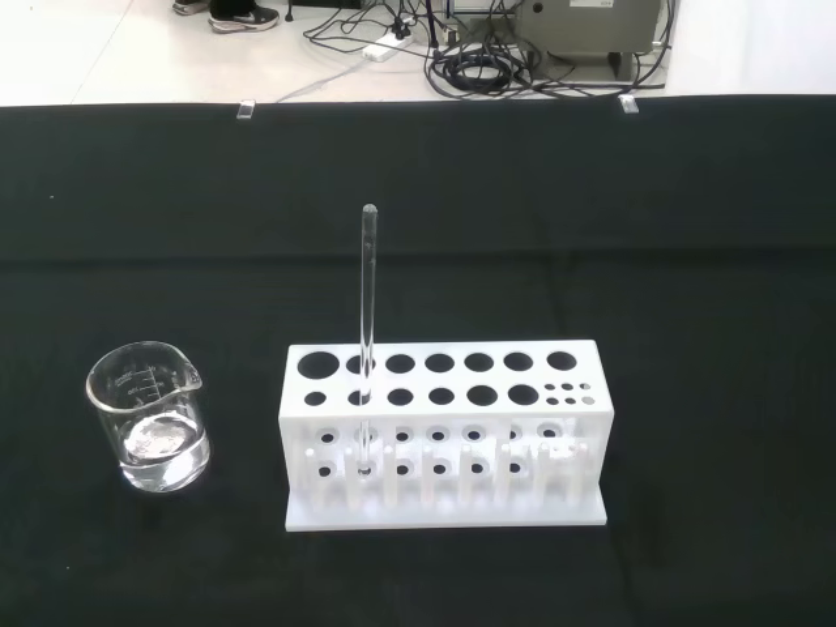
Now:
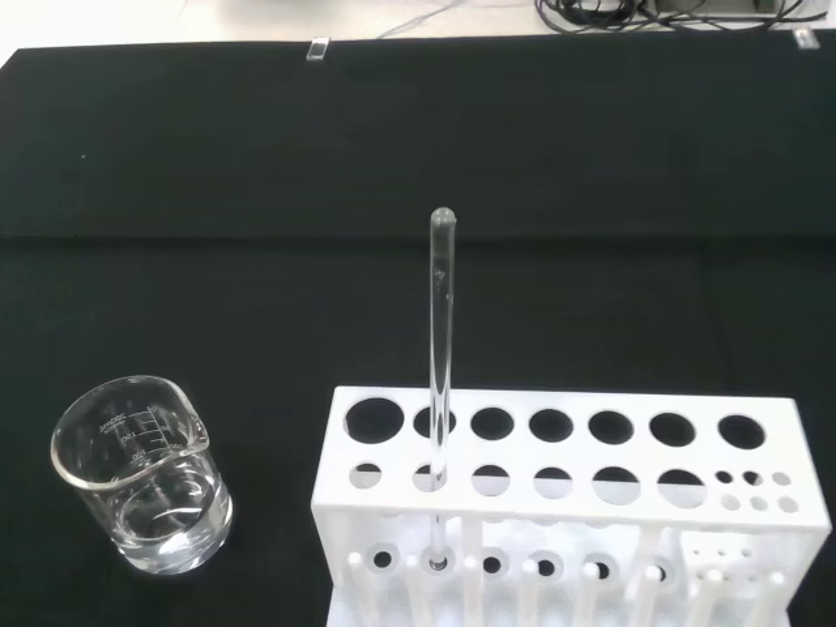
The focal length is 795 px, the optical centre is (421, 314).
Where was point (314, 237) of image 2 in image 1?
[255, 255]
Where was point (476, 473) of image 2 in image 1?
[390, 393]
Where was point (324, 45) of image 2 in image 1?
[251, 107]
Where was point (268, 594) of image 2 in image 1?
[241, 500]
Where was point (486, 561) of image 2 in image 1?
[399, 467]
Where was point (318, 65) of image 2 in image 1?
[246, 124]
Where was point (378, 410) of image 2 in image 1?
[320, 360]
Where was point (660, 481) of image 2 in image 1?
[509, 391]
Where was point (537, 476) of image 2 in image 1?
[431, 393]
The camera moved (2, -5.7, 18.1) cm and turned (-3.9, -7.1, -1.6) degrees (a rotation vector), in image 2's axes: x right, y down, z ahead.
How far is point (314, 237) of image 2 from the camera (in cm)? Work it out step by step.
In image 1: (255, 255)
Lens distortion: small
Without the rotation = (255, 255) rotated by (3.9, 7.1, 1.6) degrees = (357, 198)
Disparity in x = 357 − 314 = 43 px
Pixels from centre = 357 − 421 = -64 px
Depth = (focal length × move right − pixels from centre × move ahead) / disparity = (795 × 2 − (-64) × 18.1) / 43 = (1590 − (-1158.4)) / 43 = 2748.4 / 43 = 63.9 cm
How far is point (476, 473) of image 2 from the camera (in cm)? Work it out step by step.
In image 1: (390, 393)
Lens distortion: small
Without the rotation = (390, 393) rotated by (3.9, 7.1, 1.6) degrees = (487, 339)
Disparity in y = 339 − 473 = -134 px
Pixels from centre = 339 − 314 = 25 px
Depth = (focal length × move down − pixels from centre × move ahead) / disparity = (795 × (-5.7) − 25 × 18.1) / (-134) = (-4531.5 − 452.5) / (-134) = -4984 / (-134) = 37.2 cm
